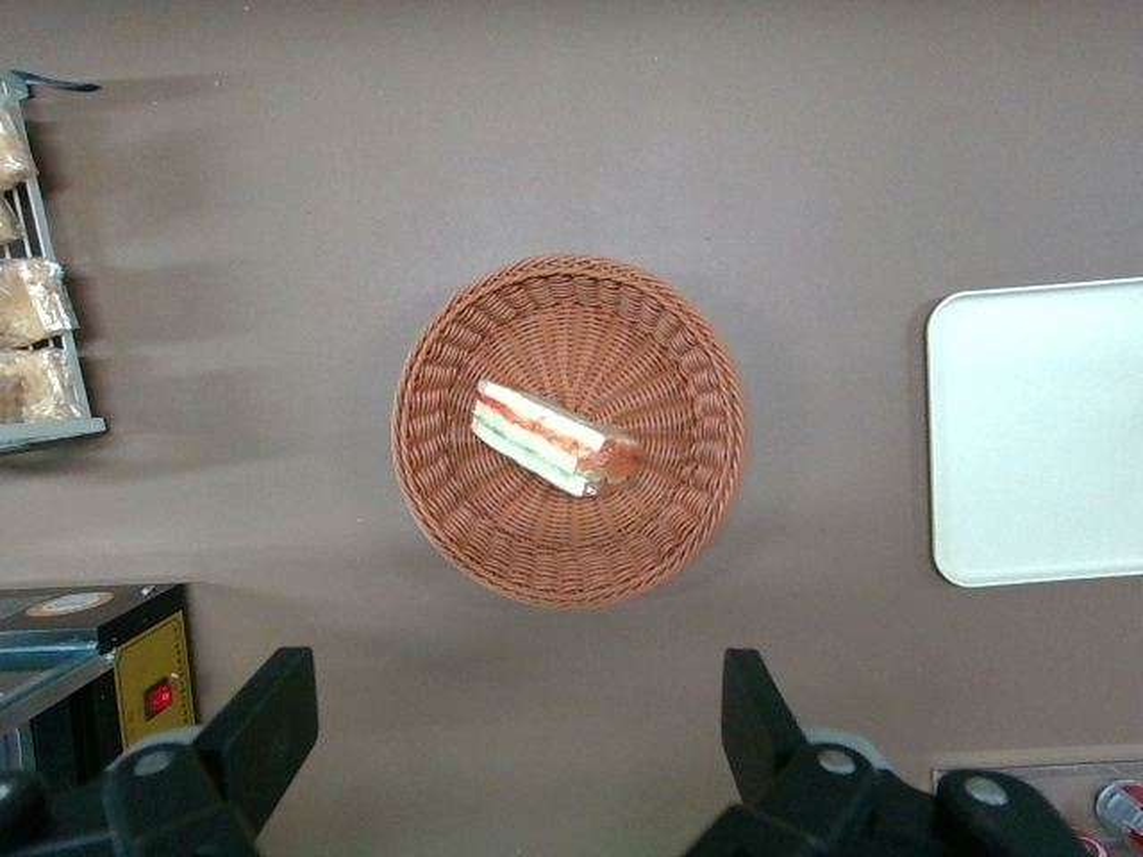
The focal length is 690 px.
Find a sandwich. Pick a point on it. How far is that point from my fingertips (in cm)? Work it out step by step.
Where the fingertips would meet: at (524, 659), depth ~ 16.3 cm
Sandwich: at (554, 440), depth ~ 52.0 cm
Forward = object depth - fingertip depth = 52.0 - 16.3 = 35.7 cm
Right of the fingertips ~ -0.4 cm
Down from the fingertips ~ -5.1 cm
Total distance = sqrt(forward**2 + right**2 + down**2) = sqrt(35.7**2 + (-0.4)**2 + (-5.1)**2) = 36.1 cm
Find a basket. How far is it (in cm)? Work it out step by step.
Position in the image: (568, 554)
Opposite edges: (392, 431), (745, 431)
Apparent size = 745 - 392 = 353 px
Physical size ~ 29.2 cm
Depth = focal length * physical size / apparent size = 690 * 29.2 / 353 = 57.1 cm
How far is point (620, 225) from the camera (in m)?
0.610
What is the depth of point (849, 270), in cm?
61.0
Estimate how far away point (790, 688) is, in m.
0.646
